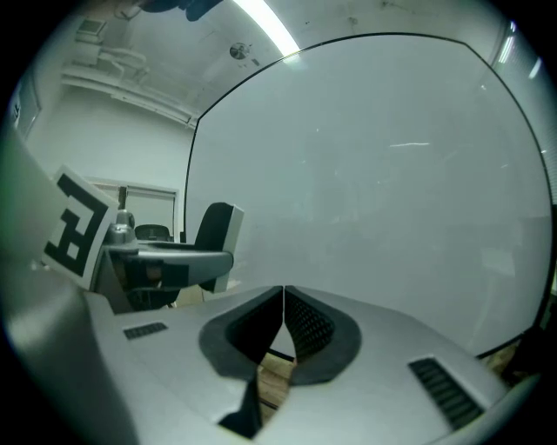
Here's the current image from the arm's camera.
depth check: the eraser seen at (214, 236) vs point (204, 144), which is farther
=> Point (204, 144).
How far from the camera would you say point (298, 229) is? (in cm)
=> ~22.4 centimetres.
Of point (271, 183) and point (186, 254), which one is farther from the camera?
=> Point (271, 183).
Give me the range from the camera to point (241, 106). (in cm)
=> ~33.2 centimetres.
